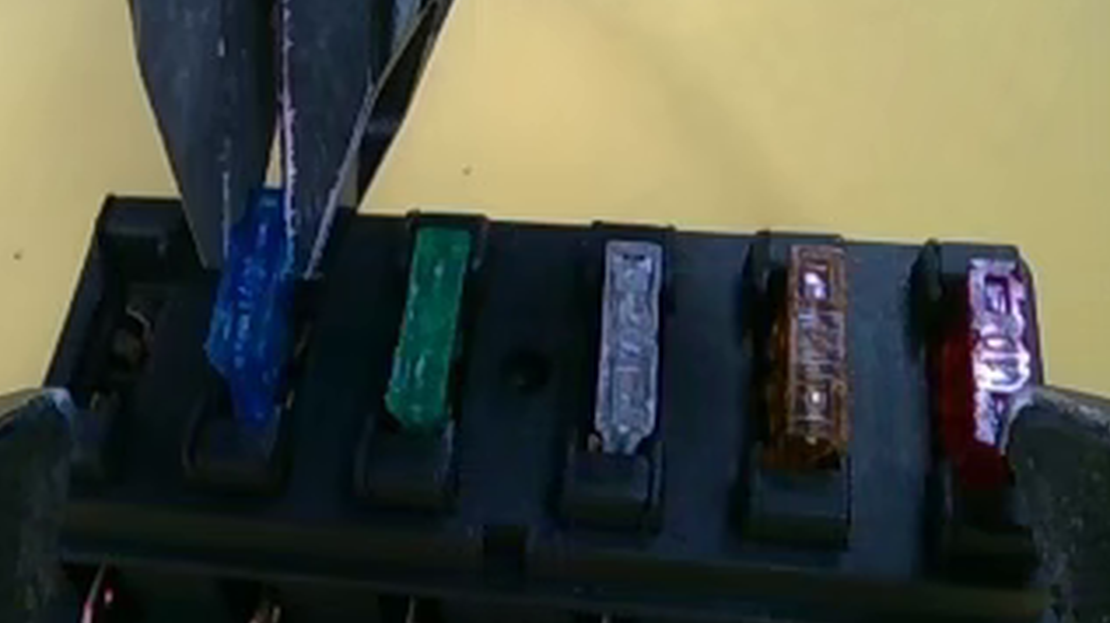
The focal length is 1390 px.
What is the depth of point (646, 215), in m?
0.168
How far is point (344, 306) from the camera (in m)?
0.126
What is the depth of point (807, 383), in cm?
11.3
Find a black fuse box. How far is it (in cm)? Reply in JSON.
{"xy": [547, 582], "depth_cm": 11.7}
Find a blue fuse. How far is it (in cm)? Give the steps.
Position in the image: (243, 313)
Endpoints: (239, 421), (264, 188)
Apparent size = sqrt((264 - 239)^2 + (421 - 188)^2) = 234 px
Physical size: about 2.1 cm
Depth = focal length * physical size / apparent size = 1390 * 2.1 / 234 = 12.5 cm
